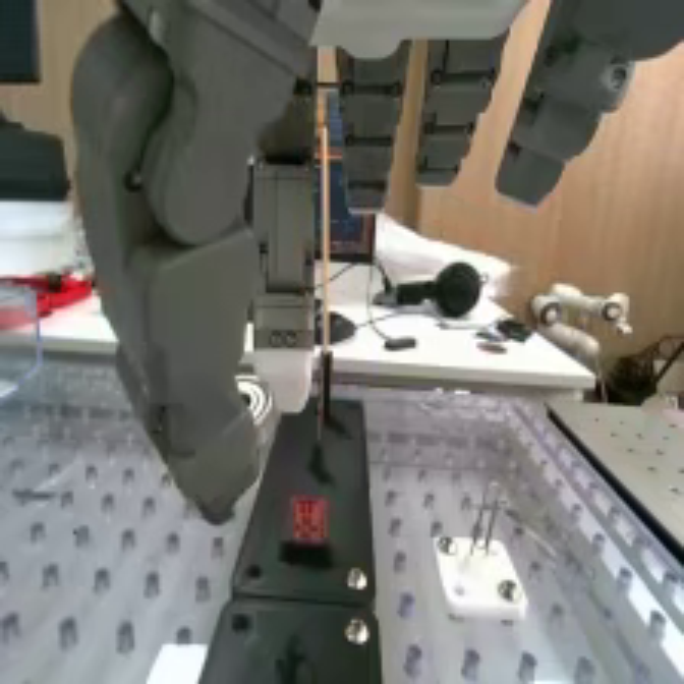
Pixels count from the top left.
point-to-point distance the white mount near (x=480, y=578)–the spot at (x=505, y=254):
2442 mm
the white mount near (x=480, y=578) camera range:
204 mm
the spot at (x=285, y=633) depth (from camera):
171 mm
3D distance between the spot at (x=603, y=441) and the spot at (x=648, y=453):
33 mm
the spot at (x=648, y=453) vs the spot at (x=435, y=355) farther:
the spot at (x=435, y=355)
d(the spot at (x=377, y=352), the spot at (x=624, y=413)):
388 mm
